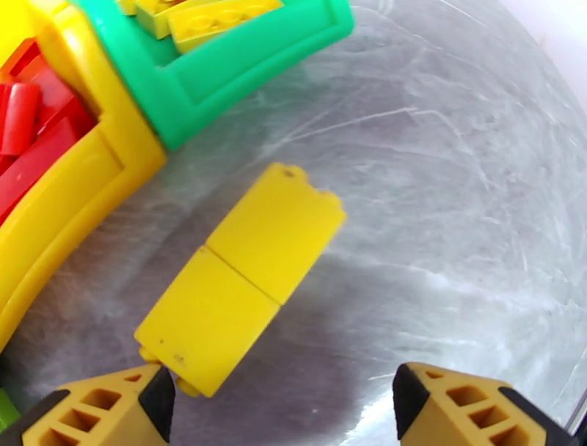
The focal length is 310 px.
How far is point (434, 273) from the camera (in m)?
0.138
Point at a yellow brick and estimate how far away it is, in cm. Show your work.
Pixel: (282, 225)
Edges: (242, 275), (312, 186)
Size in pixels = sqrt((312 - 242)^2 + (275 - 186)^2) = 113 px
Physical size ≈ 3.8 cm
Depth = focal length * physical size / size in pixels = 310 * 3.8 / 113 = 10.4 cm
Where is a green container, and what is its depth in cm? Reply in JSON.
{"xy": [182, 92], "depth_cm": 9.6}
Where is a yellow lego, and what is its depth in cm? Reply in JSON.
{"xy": [194, 25], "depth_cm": 12.8}
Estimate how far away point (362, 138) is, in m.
0.151
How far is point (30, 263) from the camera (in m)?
0.081
